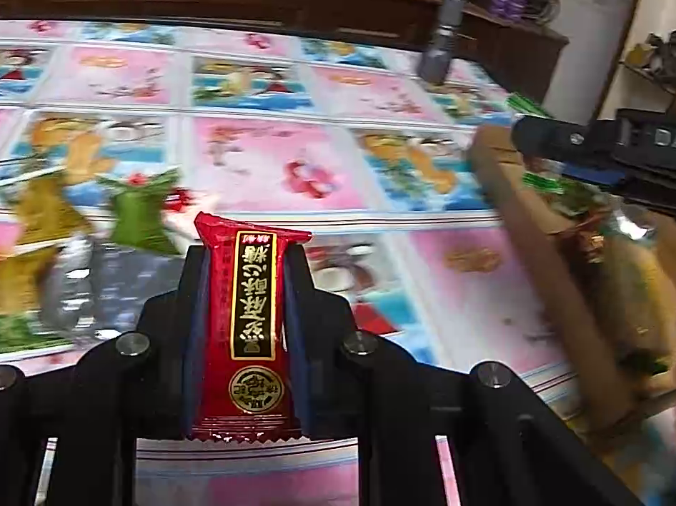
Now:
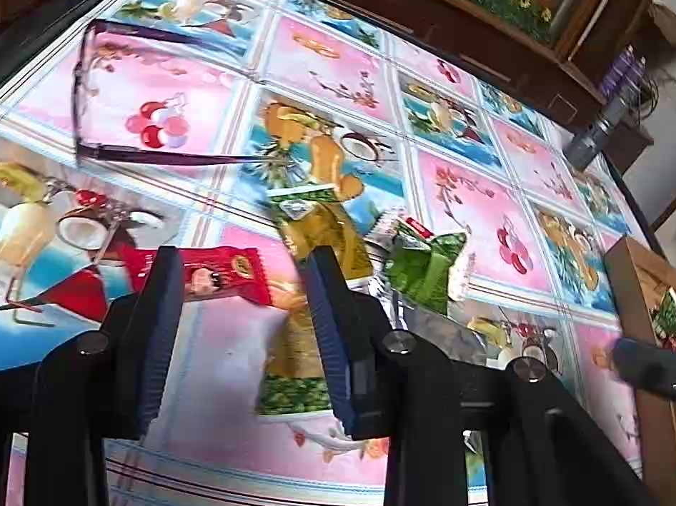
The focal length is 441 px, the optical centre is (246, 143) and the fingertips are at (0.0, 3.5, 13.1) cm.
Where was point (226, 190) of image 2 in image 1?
out of view
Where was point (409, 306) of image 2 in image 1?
[111, 248]
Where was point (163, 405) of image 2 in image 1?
out of view
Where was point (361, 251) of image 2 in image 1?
[70, 213]
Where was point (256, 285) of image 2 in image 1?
out of view
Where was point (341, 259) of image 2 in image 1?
[40, 220]
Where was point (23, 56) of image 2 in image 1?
out of view
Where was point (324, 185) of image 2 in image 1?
[54, 170]
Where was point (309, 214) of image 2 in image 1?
[23, 193]
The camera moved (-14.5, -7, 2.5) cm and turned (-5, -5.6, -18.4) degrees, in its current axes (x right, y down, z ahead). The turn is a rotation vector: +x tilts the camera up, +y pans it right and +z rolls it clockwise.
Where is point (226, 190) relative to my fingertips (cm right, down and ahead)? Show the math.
In image 1: out of view, so can't triangulate
Depth ≈ 25.6 cm
Right of the camera = (x − centre x) × depth ÷ focal length = (226 − 246) × 25.6 ÷ 441 = -1.2 cm
Down from the camera = (y − centre y) × depth ÷ focal length = (190 − 143) × 25.6 ÷ 441 = 2.7 cm
Offset = (right, down, depth) − fingertips = (-1.2, 2.7, 25.6) − (0.0, 3.5, 13.1) = (-1.2, -0.8, 12.5) cm
Between the fingers? no
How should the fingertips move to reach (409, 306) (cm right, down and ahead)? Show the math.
In image 1: (111, 248)
Lens distortion: too large to triangulate
Depth ≈ 20.1 cm
Right of the camera ≈ 8.3 cm
Down from the camera ≈ 8.3 cm
Offset = (right, down, depth) − fingertips = (8.3, 8.3, 20.1) − (0.0, 3.5, 13.1) = (8.3, 4.8, 7.0) cm
Between the fingers? no
